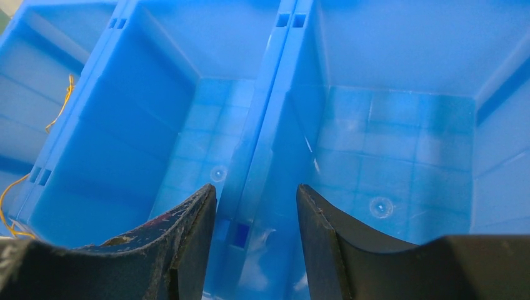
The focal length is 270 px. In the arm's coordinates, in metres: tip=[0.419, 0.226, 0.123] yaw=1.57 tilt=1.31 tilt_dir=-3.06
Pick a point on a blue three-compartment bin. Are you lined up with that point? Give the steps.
Blue three-compartment bin: at (355, 98)
Spot straight below the gripper: (258, 189)
Offset right in the image ≈ 0.067 m
Offset up in the image ≈ 0.110 m
Image right, in the arm's axes = (cos(yaw), sin(yaw)) = (cos(1.57), sin(1.57)) = (0.001, 1.000)
Image up, in the arm's axes = (-sin(yaw), cos(yaw)) = (-1.000, 0.001)
Move = offset right · image right + offset up · image up = 0.067 · (0.001, 1.000) + 0.110 · (-1.000, 0.001) = (-0.110, 0.067) m
Target = tip + move = (0.419, 0.226) + (-0.110, 0.067) = (0.309, 0.293) m
Length of the move = √((-0.110)² + 0.067²) = 0.129 m
Lined up (within 0.02 m)? 0.129 ≥ 0.02, so no
